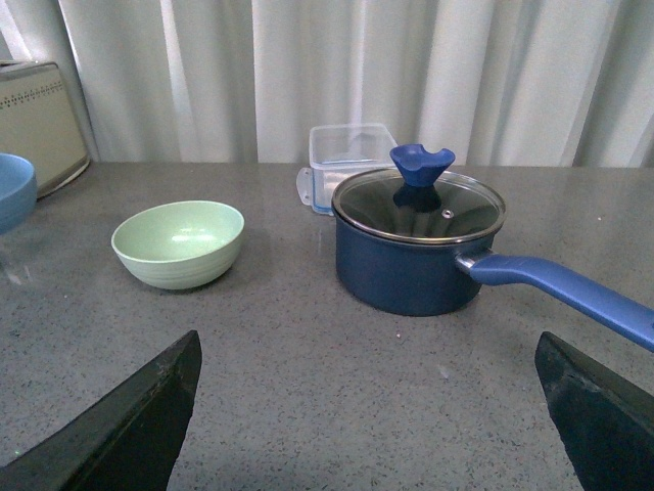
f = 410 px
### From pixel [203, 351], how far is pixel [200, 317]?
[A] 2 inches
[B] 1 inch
[A]

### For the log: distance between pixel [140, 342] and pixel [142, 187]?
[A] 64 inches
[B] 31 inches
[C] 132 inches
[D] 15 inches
[D]

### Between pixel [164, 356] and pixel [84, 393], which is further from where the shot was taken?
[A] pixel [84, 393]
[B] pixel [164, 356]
[A]

